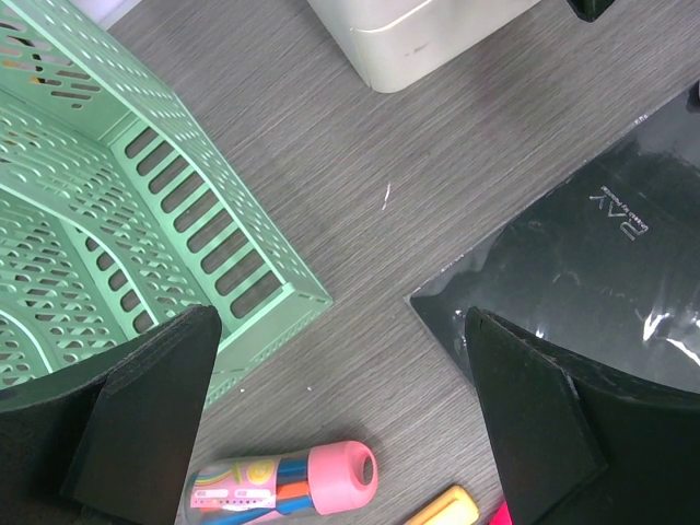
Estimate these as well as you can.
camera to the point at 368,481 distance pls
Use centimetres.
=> Its depth is about 27.8 cm.
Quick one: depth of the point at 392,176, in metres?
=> Around 0.339 m.
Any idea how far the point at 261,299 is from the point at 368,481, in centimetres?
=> They're about 15.6 cm apart.
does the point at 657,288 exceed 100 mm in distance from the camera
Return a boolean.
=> True
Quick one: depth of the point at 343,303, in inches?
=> 13.0 in from the camera.
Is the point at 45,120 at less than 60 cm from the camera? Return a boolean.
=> True
